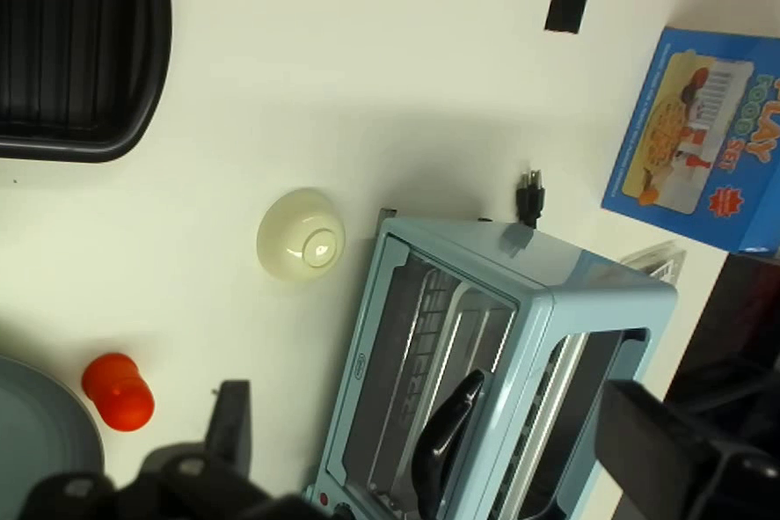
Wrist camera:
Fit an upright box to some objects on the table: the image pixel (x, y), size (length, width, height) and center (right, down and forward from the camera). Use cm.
1. red toy: [124, 401], [3.8, 3.3, 6.3], [-20.8, 9.7, 46.2] cm
2. white bowl: [301, 237], [7.1, 6.3, 2.9], [-7.8, -2.0, 53.9] cm

